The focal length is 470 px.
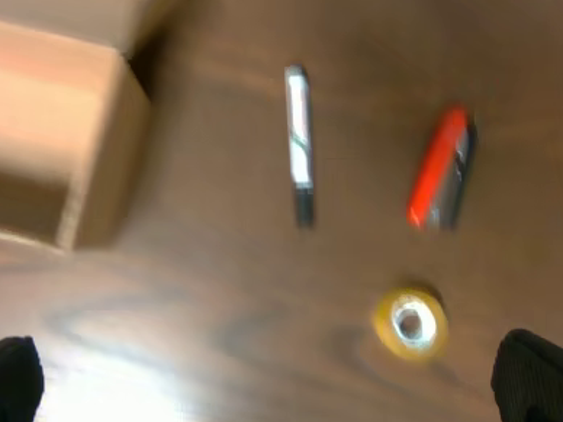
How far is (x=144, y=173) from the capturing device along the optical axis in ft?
1.288

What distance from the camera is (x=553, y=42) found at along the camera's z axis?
0.431m

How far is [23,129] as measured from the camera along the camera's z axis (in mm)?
384

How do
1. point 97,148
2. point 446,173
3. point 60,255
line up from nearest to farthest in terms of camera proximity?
point 97,148, point 60,255, point 446,173

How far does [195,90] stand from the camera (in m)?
0.399

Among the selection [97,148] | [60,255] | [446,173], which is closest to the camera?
[97,148]

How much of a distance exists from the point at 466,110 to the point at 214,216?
24.1 centimetres

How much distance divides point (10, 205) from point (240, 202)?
190 millimetres

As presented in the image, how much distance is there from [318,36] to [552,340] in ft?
1.092

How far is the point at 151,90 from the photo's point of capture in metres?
0.396

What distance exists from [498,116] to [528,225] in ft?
0.327

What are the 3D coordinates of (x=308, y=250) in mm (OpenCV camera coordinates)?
(22, 33, 402)

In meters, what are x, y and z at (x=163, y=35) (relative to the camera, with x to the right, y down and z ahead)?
(-0.102, -0.152, 0.399)

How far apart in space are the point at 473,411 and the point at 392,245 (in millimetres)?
155

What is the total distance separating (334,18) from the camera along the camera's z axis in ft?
1.358

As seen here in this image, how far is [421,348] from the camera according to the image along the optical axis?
404 mm

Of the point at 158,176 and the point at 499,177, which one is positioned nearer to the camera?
the point at 158,176

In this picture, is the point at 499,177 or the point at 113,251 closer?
the point at 113,251

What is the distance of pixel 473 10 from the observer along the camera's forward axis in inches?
16.76

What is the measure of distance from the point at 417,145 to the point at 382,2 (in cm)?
13.3

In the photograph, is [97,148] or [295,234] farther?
[295,234]

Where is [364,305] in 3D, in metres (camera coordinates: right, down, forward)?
(0.070, 0.079, 0.404)

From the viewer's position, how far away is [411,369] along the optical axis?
40.5cm
